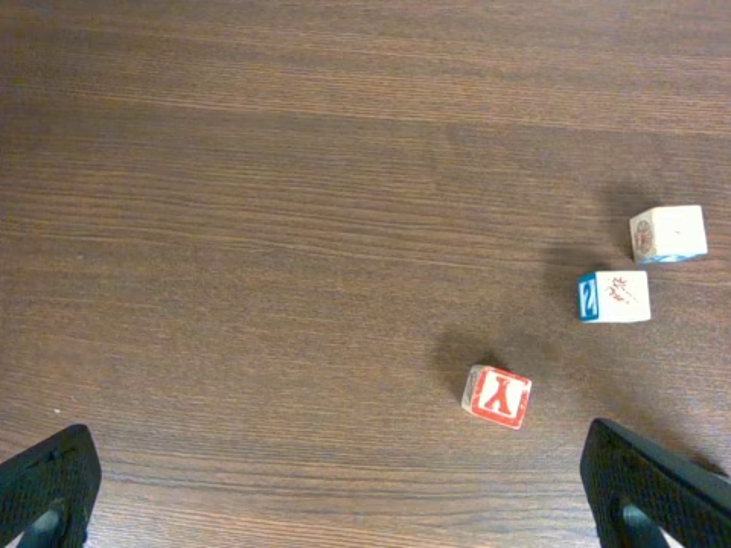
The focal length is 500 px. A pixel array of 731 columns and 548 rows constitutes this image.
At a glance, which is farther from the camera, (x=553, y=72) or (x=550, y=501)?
(x=553, y=72)

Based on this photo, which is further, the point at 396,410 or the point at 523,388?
the point at 396,410

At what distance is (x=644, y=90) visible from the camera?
14.23 inches

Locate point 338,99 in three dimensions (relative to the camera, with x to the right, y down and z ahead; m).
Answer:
(-0.020, -0.128, 0.364)

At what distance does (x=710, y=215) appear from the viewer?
1.136ft

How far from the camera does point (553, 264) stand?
34.2cm

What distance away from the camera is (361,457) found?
323 millimetres

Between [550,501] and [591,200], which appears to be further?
[591,200]

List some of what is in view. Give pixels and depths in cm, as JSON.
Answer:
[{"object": "red letter", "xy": [497, 398], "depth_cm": 29.8}, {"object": "blue-letter cube", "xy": [612, 297], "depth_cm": 30.7}, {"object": "pale block", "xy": [666, 236], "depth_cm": 31.2}]

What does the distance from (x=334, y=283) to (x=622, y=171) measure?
8.51 inches

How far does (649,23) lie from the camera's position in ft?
1.214

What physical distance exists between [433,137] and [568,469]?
0.790ft

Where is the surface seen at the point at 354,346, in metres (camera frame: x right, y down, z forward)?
(-0.008, 0.049, 0.335)

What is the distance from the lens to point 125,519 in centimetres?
31.8

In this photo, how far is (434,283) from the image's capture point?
0.341 m

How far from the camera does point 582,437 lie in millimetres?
324

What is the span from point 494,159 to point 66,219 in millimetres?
313
